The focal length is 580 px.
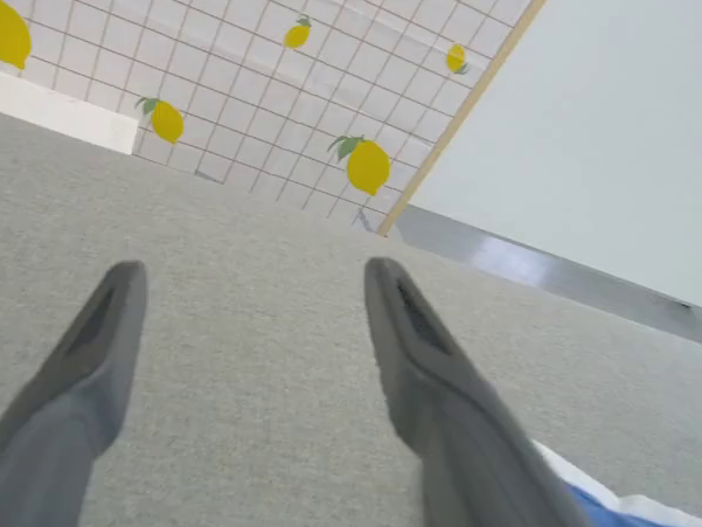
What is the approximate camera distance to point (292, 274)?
333 millimetres

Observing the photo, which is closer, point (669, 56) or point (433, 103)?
point (433, 103)

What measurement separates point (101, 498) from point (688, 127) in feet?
4.551

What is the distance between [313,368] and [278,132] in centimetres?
66.0

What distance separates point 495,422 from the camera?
7.8 centimetres

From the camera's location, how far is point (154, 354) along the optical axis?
9.19 inches

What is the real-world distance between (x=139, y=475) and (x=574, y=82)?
3.806ft

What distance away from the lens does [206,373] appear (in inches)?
9.51

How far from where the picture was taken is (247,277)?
1.009 feet

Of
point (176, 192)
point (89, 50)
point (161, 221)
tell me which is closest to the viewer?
point (161, 221)

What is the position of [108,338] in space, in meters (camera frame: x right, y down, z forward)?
(-0.037, 0.012, 0.084)

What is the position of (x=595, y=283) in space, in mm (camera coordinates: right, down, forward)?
(584, 45, 1545)

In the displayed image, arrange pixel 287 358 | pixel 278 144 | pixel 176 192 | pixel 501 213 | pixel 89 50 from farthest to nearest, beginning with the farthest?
1. pixel 501 213
2. pixel 278 144
3. pixel 89 50
4. pixel 176 192
5. pixel 287 358

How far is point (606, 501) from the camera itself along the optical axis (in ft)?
1.028

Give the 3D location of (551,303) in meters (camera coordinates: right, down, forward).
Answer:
(0.158, 0.031, 0.504)

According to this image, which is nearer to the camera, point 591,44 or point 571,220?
point 591,44

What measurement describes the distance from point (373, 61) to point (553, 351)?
0.554 meters

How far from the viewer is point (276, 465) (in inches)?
8.88

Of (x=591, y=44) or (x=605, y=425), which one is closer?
(x=605, y=425)

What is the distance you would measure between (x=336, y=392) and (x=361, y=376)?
0.069 feet

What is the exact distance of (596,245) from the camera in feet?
4.757

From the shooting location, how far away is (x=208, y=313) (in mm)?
269

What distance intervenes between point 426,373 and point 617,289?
1636mm
